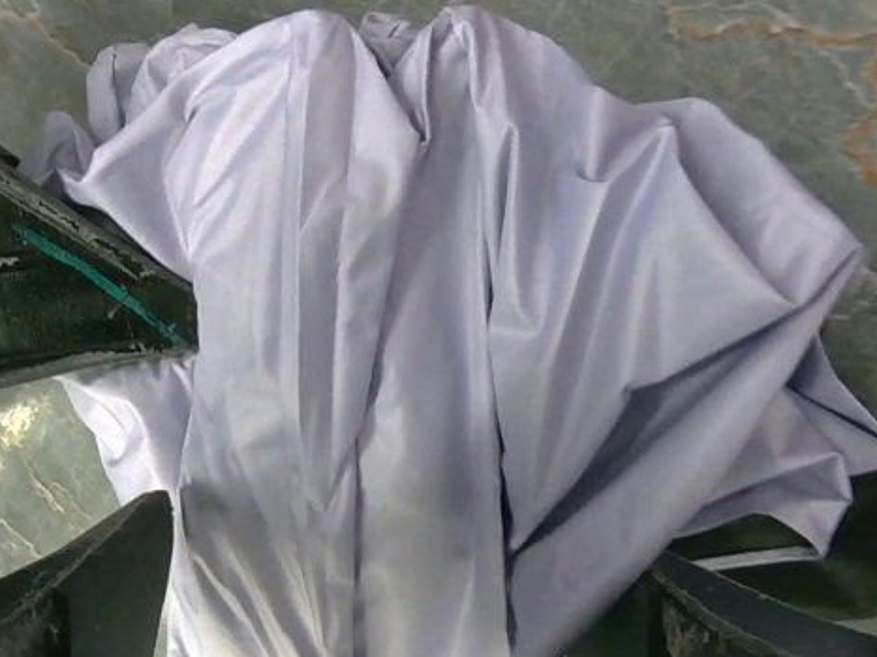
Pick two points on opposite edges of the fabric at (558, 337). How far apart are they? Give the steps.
True size ≈ 15.0 cm
Endpoints: (117, 491), (851, 236)
Size in pixels = √((851 − 117)² + (491 − 236)²) = 777 px
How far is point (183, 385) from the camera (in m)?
0.162
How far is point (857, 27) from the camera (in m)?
0.136
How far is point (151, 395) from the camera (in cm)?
16.1
